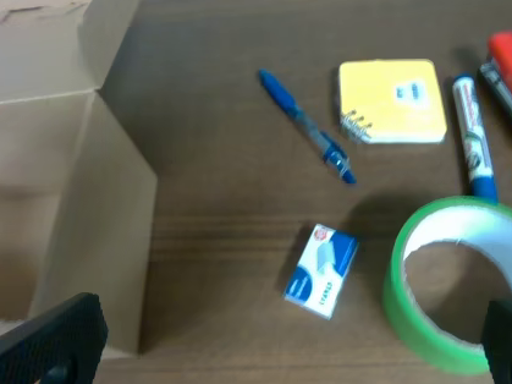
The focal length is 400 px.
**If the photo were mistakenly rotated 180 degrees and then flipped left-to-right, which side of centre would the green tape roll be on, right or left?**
Right

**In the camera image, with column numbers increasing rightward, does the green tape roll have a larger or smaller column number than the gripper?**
Larger

